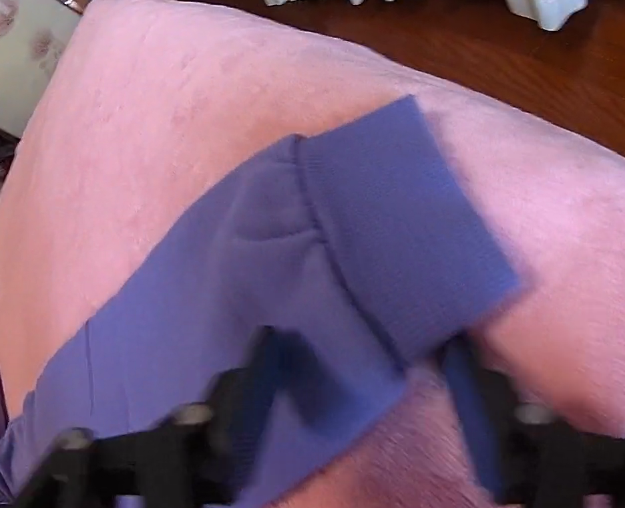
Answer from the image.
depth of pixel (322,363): 121 mm
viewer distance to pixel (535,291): 98 mm
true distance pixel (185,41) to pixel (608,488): 360 mm
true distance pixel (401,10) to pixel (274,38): 900 mm
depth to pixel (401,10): 926 mm
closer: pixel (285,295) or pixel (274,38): pixel (285,295)
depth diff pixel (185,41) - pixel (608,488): 236 mm
